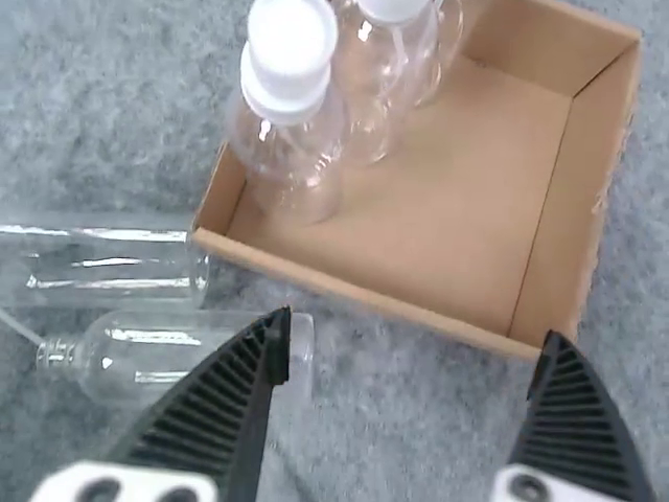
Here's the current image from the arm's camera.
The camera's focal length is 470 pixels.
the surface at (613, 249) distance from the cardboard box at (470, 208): 8cm
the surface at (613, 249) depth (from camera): 26cm
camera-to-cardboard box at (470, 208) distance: 25cm
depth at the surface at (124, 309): 22cm
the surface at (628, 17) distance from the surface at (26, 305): 37cm
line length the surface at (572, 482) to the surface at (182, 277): 19cm
